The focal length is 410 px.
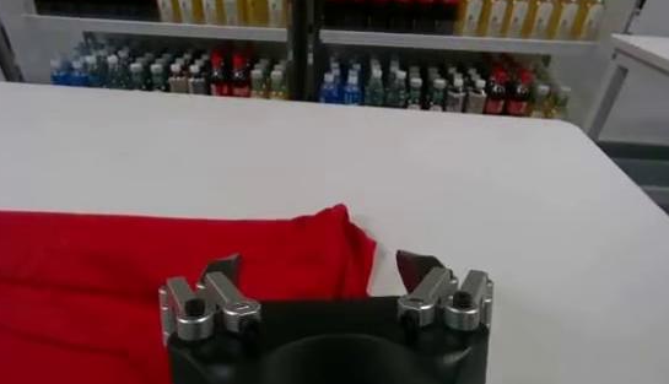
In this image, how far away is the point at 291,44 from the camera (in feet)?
4.167

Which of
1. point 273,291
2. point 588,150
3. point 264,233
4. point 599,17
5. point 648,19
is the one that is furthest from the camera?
point 648,19

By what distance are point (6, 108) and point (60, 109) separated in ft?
0.251

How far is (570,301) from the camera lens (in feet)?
1.073

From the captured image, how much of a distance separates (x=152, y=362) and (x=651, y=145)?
2666 mm

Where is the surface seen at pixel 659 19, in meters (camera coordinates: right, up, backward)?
(1.397, 0.742, -1.771)

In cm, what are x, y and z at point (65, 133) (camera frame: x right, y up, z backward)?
(-35.1, 7.7, -52.4)

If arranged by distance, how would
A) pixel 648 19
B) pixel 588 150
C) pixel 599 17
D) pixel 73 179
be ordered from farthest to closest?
pixel 648 19 > pixel 599 17 > pixel 588 150 > pixel 73 179

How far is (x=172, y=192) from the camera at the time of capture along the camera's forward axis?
42.7 centimetres

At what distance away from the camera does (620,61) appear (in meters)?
1.141

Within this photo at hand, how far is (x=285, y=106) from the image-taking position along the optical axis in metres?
0.618

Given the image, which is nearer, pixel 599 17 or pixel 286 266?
pixel 286 266

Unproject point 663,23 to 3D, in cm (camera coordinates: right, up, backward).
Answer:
(142.0, 72.5, -178.0)

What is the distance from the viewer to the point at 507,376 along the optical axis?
270 mm

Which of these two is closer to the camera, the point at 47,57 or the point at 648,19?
the point at 47,57

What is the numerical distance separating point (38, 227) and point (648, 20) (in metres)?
2.284

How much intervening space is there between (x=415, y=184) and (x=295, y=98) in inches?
39.28

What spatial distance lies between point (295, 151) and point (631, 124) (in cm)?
228.5

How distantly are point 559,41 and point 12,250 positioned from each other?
1.477 meters

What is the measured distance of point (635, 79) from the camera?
6.548 feet

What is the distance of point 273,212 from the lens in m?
0.405

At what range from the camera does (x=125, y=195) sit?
16.43 inches

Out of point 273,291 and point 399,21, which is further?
point 399,21
